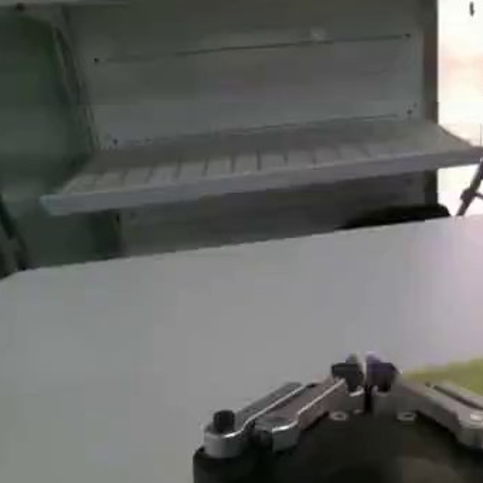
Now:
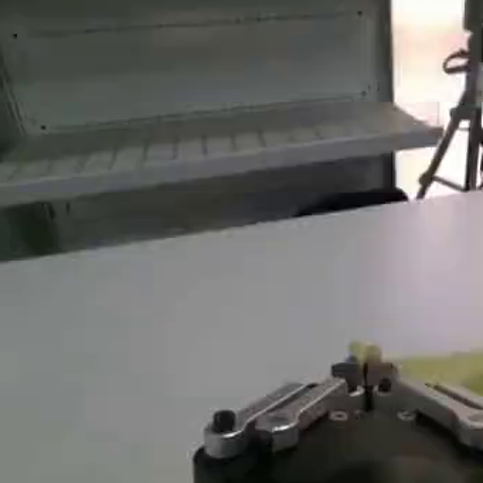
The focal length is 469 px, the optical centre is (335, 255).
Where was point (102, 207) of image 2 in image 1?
[163, 215]
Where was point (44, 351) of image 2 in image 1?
[142, 332]
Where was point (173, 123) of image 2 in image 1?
[230, 139]
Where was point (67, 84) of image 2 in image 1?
[138, 103]
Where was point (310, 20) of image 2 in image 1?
[360, 44]
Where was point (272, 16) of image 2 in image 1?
[325, 40]
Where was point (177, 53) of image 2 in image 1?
[237, 74]
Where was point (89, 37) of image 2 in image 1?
[160, 61]
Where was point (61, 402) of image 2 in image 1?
[160, 371]
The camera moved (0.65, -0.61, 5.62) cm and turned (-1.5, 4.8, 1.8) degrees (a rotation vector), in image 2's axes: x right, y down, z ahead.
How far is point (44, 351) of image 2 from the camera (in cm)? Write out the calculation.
Same point in image 1: (142, 332)
Lens distortion: small
Corrected for the turn = (142, 332) rotated by (1.5, -4.8, -1.8) degrees = (98, 329)
Disparity in x = 98 - 44 = 54 px
Pixels from centre = 98 - 335 = -237 px
Depth = (focal length * move right - pixels from centre * move ahead) / disparity = (469 * 0.65 - (-237) * 5.62) / 54 = (304.85 - (-1331.94)) / 54 = 1636.79 / 54 = 30.3 cm
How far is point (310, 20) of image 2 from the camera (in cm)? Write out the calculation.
Same point in image 1: (360, 44)
Lens distortion: small
Corrected for the turn = (360, 44) rotated by (1.5, -4.8, -1.8) degrees = (314, 29)
Disparity in y = 29 - 20 = 9 px, too small to triangulate
Estimated depth: about 113.3 cm
